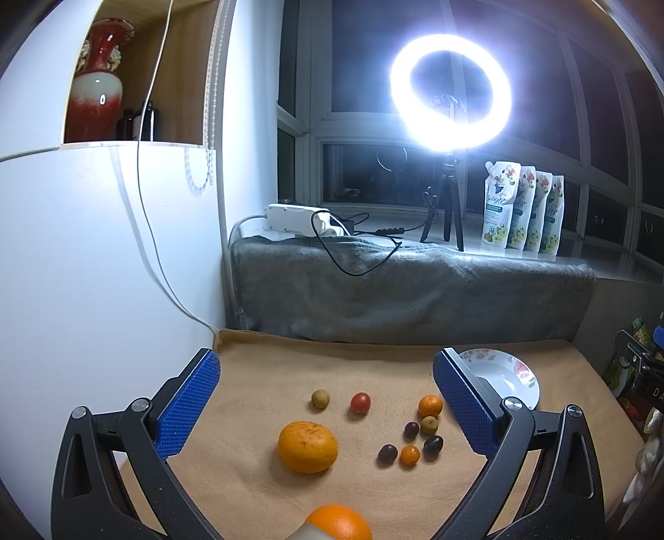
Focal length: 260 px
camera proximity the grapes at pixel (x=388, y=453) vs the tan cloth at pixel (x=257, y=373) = grapes
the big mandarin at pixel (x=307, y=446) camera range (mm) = 235
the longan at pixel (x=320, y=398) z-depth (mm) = 344
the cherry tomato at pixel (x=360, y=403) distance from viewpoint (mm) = 330
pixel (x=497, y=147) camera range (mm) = 893
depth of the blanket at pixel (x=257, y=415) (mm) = 325
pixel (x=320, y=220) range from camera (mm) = 432
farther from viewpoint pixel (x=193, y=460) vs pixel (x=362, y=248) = pixel (x=362, y=248)
